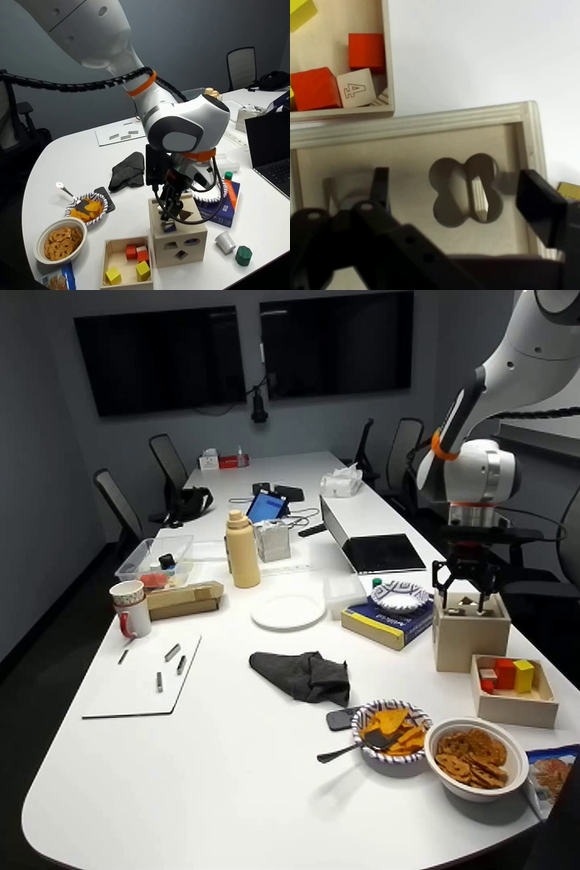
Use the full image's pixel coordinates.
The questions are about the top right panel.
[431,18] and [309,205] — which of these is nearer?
[309,205]

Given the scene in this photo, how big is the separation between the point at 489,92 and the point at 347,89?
134 mm

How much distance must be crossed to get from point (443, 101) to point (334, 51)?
112 mm

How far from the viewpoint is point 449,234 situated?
0.570 ft

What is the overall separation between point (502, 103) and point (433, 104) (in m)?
0.066

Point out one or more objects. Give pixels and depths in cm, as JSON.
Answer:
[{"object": "low tray", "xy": [304, 117], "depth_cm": 23.6}]

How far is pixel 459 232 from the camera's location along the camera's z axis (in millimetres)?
175

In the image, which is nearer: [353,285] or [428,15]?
[353,285]

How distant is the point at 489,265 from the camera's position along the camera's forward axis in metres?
0.095

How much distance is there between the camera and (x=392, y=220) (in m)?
0.109

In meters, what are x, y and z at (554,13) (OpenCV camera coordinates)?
(0.112, -0.125, 0.323)

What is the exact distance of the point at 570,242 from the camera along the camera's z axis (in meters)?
0.098

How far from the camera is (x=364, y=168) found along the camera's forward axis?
166mm

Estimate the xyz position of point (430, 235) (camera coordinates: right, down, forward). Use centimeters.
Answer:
(-0.3, 4.8, 17.2)

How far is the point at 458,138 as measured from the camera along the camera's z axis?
0.564 ft

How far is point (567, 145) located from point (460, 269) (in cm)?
27.3

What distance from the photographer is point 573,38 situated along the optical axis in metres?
0.326

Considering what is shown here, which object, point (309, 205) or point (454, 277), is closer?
point (454, 277)
